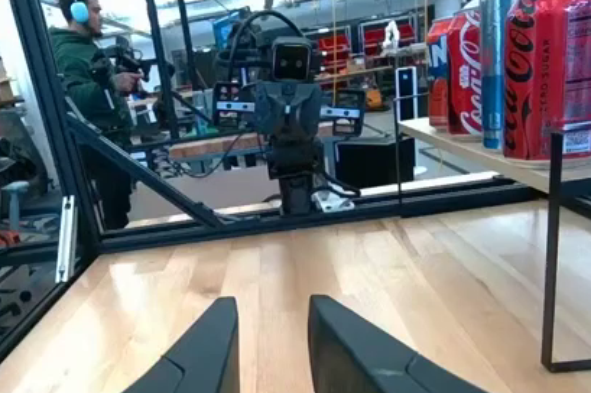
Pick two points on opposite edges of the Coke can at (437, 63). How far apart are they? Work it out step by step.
Actual size ≈ 11.4 cm
Endpoints: (435, 127), (439, 19)
Size in the image = √((439 − 435)² + (127 − 19)²) = 108 px
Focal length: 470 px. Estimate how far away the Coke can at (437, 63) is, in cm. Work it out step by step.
Distance from the camera = focal length × actual size ÷ size in the image = 470 × 11.4 ÷ 108 = 49.6 cm
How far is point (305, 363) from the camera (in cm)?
41.4
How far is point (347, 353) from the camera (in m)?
0.081
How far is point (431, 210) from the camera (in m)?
0.727
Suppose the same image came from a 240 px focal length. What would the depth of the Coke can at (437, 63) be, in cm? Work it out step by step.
Distance from the camera = focal length × actual size ÷ size in the image = 240 × 11.4 ÷ 108 = 25.3 cm
